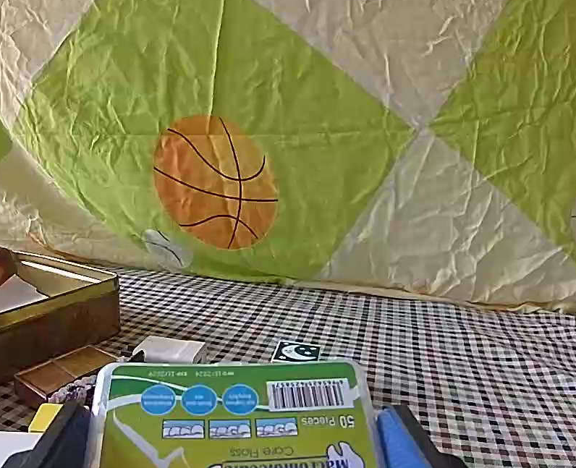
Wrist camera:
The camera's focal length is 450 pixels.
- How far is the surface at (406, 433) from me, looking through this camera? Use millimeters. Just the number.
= 95
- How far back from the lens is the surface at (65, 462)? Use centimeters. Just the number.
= 8.1
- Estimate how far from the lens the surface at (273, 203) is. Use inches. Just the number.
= 20.5
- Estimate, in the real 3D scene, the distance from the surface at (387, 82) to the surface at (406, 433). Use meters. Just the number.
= 0.464
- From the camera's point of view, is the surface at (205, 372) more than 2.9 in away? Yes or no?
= Yes.
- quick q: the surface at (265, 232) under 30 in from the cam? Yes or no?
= Yes.
